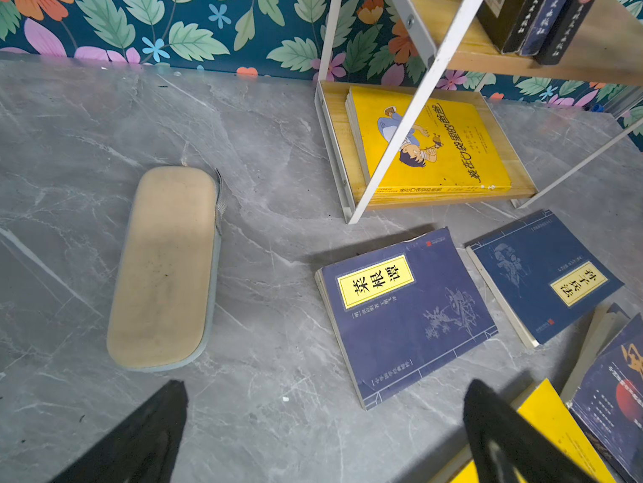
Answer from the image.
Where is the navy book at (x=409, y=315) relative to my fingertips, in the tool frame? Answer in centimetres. 9.2 centimetres to the right / 12.2 centimetres down / 17.4 centimetres forward
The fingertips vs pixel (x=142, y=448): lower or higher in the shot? Higher
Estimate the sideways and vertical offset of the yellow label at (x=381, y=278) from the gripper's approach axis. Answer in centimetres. 6.3 centimetres to the right / 9.1 centimetres down
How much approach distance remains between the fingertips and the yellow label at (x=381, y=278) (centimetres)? 19.5 centimetres
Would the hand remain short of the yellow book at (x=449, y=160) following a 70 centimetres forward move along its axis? No
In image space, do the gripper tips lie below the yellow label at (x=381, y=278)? Yes
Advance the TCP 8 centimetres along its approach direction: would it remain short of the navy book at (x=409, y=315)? Yes
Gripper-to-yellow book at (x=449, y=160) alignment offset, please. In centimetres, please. 16.6 centimetres to the right / 0.2 centimetres up
